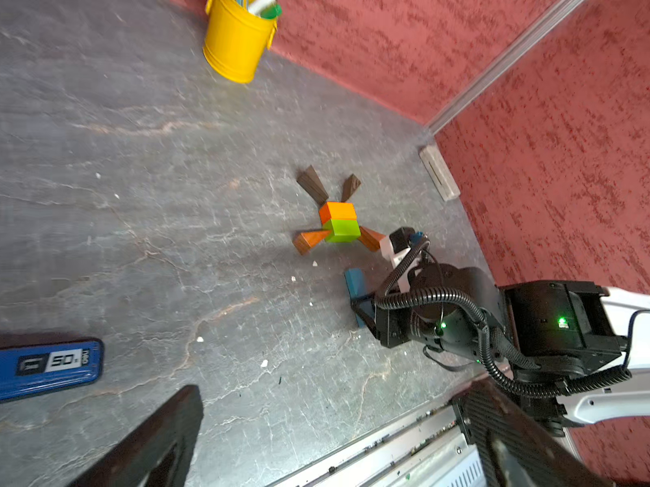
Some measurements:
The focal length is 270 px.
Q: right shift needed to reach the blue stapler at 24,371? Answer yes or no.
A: no
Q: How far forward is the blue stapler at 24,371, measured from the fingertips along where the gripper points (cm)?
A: 7.4 centimetres
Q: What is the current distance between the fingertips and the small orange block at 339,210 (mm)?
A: 396 millimetres
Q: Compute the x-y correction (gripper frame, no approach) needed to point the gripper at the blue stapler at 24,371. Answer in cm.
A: left 22.5 centimetres, down 7.9 centimetres
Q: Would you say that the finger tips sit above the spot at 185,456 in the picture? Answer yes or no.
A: yes
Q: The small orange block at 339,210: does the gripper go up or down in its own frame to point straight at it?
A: down
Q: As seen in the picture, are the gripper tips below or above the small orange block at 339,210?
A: below
